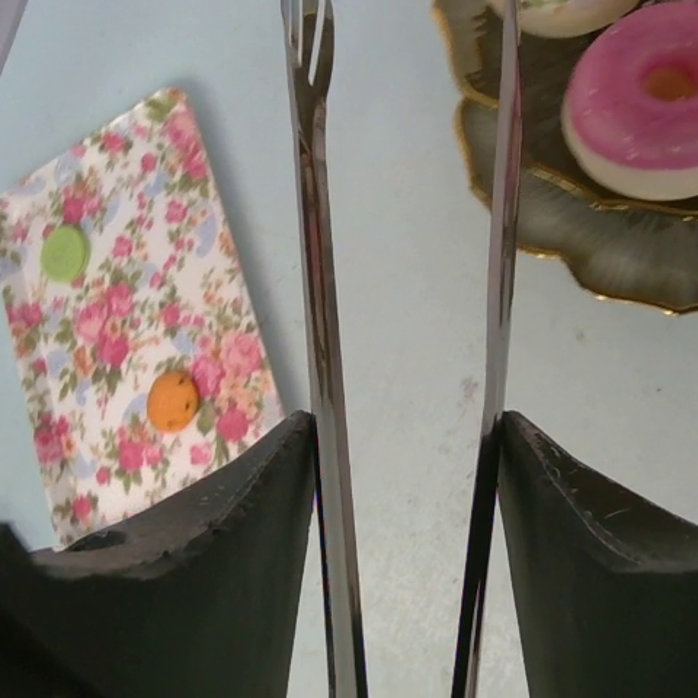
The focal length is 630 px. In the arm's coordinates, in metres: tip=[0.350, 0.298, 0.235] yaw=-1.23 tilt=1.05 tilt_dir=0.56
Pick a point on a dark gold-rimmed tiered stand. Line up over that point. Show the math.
Dark gold-rimmed tiered stand: pixel (687, 278)
Where the gripper would land: (549, 425)
Offset right in the picture ≈ 0.074 m
Offset up in the picture ≈ 0.072 m
Picture right, in the arm's axes = (cos(yaw), sin(yaw)) = (cos(-1.23), sin(-1.23)) = (0.334, -0.942)
Picture up, in the arm's axes = (-sin(yaw), cos(yaw)) = (0.942, 0.334)
Move = offset right × picture right + offset up × picture up = 0.074 × (0.334, -0.942) + 0.072 × (0.942, 0.334) = (0.093, -0.046) m
New position = tip + move = (0.350, 0.298) + (0.093, -0.046) = (0.443, 0.252) m
Length of the move = √(0.093² + (-0.046)²) = 0.104 m
Lined up before moving (within 0.02 m)? 0.104 ≥ 0.02, so no
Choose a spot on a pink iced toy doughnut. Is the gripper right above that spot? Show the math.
Pink iced toy doughnut: pixel (669, 103)
Where the gripper would land: (549, 425)
Offset right in the picture ≈ 0.066 m
Offset up in the picture ≈ 0.102 m
Picture right, in the arm's axes = (cos(yaw), sin(yaw)) = (cos(-1.23), sin(-1.23)) = (0.334, -0.942)
Picture up, in the arm's axes = (-sin(yaw), cos(yaw)) = (0.942, 0.334)
Move = offset right × picture right + offset up × picture up = 0.066 × (0.334, -0.942) + 0.102 × (0.942, 0.334) = (0.118, -0.028) m
New position = tip + move = (0.350, 0.298) + (0.118, -0.028) = (0.468, 0.270) m
Length of the move = √(0.118² + (-0.028)²) = 0.121 m
Lined up (within 0.02 m)? 0.121 ≥ 0.02, so no
